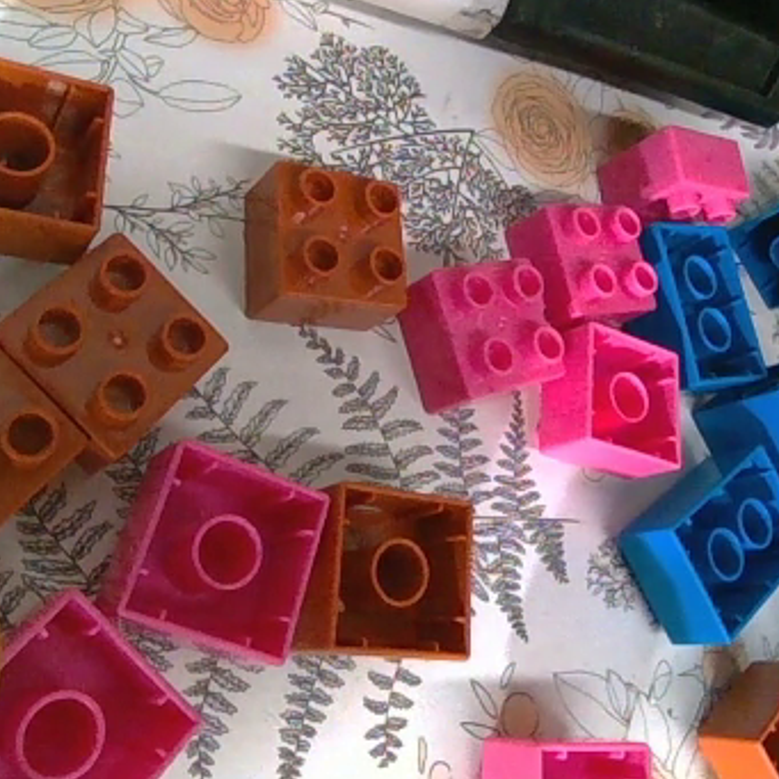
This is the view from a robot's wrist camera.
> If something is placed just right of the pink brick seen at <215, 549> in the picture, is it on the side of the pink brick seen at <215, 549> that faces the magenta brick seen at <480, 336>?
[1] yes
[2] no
1
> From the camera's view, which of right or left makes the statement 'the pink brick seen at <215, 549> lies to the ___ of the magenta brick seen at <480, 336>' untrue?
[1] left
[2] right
2
